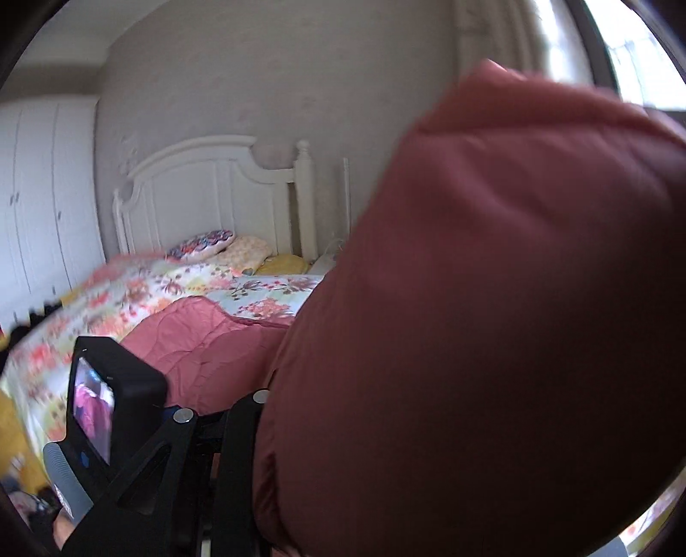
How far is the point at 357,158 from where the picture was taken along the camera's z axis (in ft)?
3.590

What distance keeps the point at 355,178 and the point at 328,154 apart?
0.558ft

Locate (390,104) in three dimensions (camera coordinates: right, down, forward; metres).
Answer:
(0.207, -0.800, 0.972)

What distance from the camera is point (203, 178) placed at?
46.55 inches

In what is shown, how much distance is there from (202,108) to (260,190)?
26.08 inches

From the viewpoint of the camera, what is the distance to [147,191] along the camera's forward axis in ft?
4.102

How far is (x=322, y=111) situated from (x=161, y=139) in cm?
104.1

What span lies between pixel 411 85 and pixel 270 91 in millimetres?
676

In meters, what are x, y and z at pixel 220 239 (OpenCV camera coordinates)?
(-0.544, -0.194, 1.066)

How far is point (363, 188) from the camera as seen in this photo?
1.141 m

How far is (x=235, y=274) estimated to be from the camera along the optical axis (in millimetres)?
636

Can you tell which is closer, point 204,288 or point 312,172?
point 204,288

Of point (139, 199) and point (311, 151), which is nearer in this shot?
point (311, 151)

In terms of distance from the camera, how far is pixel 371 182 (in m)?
1.127

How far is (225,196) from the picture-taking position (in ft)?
3.955

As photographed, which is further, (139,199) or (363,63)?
(139,199)

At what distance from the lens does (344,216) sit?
120.3 centimetres

